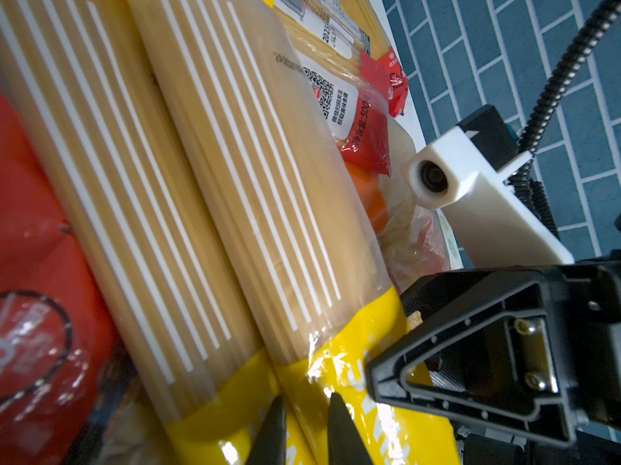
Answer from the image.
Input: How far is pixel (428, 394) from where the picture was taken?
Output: I'd estimate 9.8 cm.
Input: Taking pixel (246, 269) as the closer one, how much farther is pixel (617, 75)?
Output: Something like 30.0 cm.
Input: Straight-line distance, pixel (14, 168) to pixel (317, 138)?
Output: I get 9.3 cm.
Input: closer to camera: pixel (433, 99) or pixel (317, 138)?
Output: Pixel (317, 138), I think.
